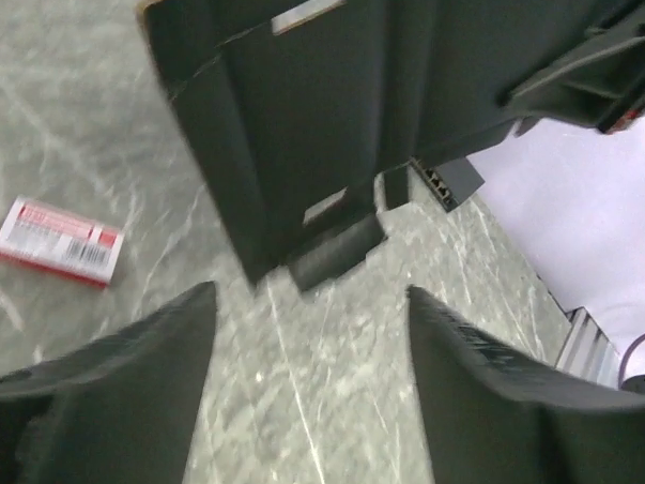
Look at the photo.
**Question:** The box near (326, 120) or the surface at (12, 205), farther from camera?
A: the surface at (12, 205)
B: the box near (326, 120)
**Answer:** A

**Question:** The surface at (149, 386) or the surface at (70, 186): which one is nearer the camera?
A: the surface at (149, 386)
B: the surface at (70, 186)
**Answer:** A

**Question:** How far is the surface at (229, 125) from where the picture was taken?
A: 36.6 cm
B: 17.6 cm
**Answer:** B

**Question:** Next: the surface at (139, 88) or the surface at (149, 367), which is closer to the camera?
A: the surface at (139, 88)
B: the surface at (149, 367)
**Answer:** B

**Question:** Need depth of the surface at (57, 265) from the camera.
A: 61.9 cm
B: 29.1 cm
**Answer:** B

